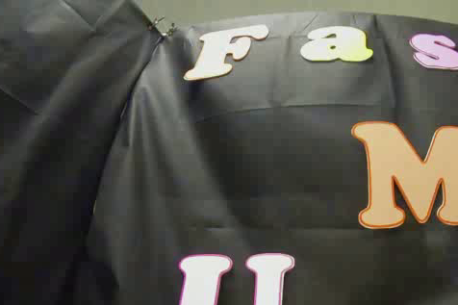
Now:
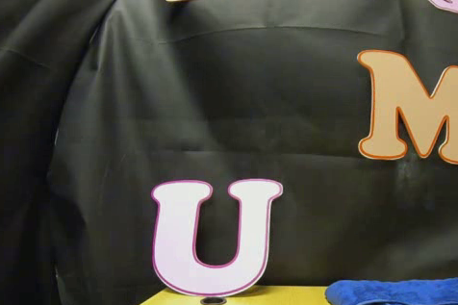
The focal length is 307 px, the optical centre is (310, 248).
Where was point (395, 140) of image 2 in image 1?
[393, 209]
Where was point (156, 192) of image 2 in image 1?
[182, 264]
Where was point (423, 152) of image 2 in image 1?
[421, 217]
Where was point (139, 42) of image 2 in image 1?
[164, 121]
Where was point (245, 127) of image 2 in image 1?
[259, 204]
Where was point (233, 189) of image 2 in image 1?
[250, 262]
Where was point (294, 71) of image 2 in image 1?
[299, 151]
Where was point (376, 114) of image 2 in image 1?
[373, 185]
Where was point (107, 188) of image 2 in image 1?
[138, 255]
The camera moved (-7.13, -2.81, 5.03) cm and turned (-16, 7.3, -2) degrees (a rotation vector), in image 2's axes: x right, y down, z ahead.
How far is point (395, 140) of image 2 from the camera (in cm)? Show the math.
In image 1: (393, 209)
Lens distortion: too large to triangulate
Depth ≈ 65.5 cm
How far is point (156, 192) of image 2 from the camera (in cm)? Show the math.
In image 1: (182, 264)
Lens distortion: too large to triangulate
Depth ≈ 64.2 cm
